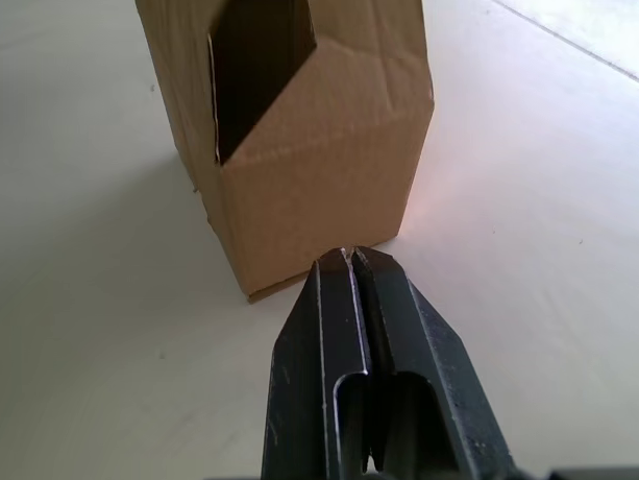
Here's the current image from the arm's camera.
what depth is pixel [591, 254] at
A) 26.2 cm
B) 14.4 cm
B
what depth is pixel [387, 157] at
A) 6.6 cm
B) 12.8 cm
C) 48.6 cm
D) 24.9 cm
B
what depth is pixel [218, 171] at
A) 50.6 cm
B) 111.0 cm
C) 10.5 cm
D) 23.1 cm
C
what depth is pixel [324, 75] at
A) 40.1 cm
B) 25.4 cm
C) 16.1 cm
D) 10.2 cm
D
